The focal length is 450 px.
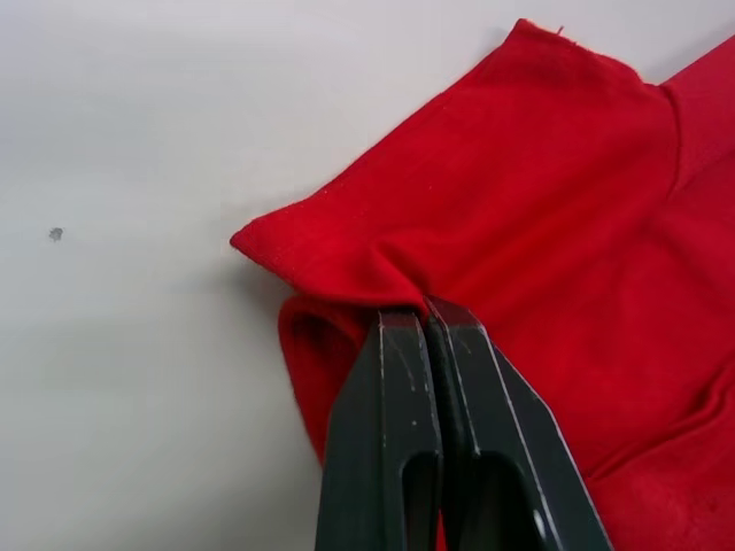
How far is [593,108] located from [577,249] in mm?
50

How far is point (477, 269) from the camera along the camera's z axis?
10.9cm

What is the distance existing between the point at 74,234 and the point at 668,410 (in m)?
0.145

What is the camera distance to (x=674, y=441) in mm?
98

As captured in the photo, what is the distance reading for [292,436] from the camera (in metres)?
0.097

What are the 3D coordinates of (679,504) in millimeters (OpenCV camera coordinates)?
(65, 48, 94)

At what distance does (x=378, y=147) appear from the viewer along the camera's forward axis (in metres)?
0.128

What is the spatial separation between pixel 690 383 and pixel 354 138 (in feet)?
0.354

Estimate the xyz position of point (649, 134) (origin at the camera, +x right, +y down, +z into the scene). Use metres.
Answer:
(0.085, -0.042, 0.135)

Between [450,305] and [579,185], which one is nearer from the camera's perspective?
[450,305]

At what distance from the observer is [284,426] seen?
98mm

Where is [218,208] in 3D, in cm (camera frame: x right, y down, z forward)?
(-3.7, -1.7, 11.3)

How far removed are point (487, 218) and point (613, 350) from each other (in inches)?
1.79

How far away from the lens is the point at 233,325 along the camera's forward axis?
103 mm

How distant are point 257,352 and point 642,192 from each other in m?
0.117

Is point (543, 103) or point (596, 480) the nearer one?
point (596, 480)

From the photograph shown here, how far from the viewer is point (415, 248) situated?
0.102 metres

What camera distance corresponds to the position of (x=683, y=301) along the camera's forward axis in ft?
0.396

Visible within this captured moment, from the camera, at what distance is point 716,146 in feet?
0.474

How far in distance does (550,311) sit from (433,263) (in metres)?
0.036
